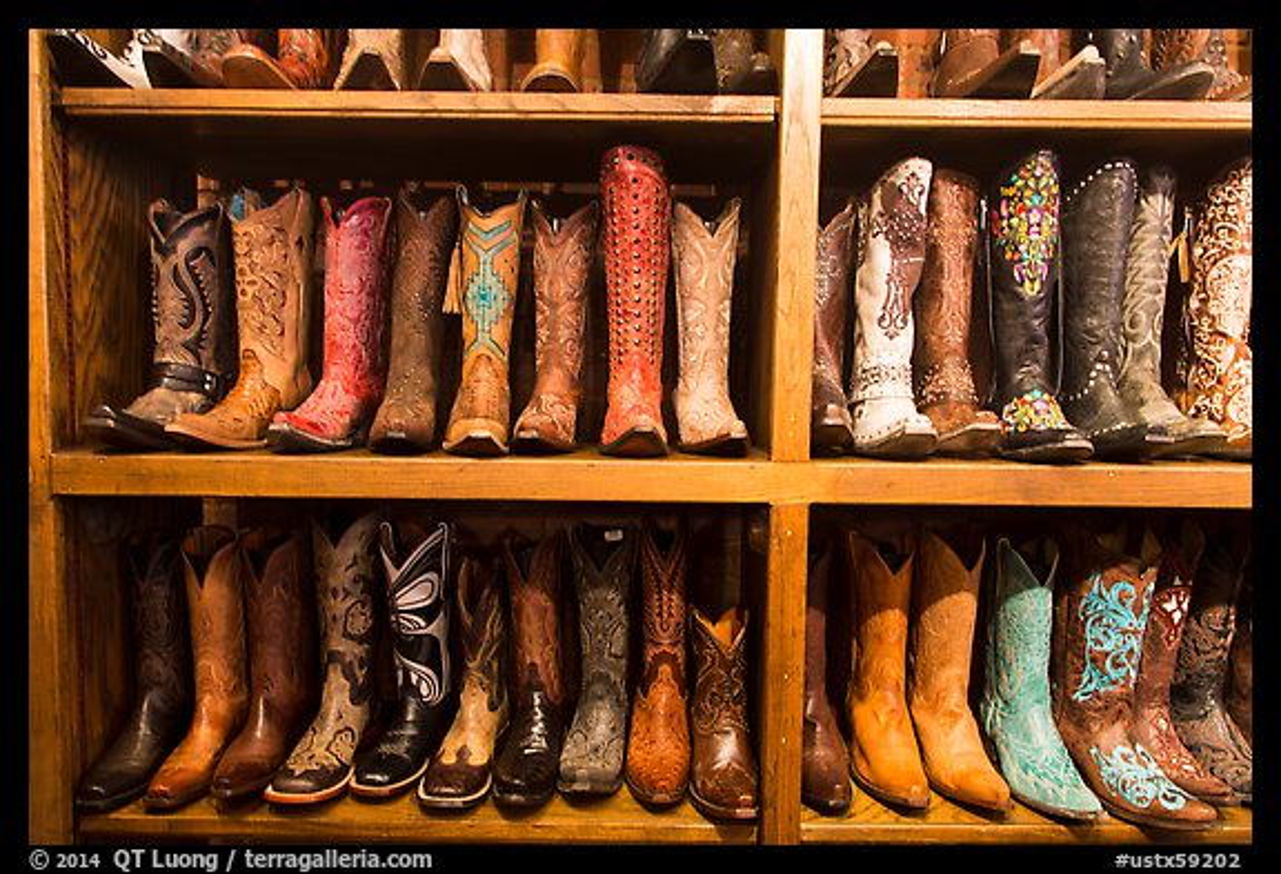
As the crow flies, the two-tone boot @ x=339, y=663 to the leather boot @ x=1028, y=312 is 0.967 m.
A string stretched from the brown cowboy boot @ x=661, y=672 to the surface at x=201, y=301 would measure 0.746 m.
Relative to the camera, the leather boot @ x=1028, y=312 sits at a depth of 1.088 m.
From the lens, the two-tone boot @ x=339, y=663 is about 1.108 m away.
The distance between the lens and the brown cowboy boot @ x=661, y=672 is 1.105 m.
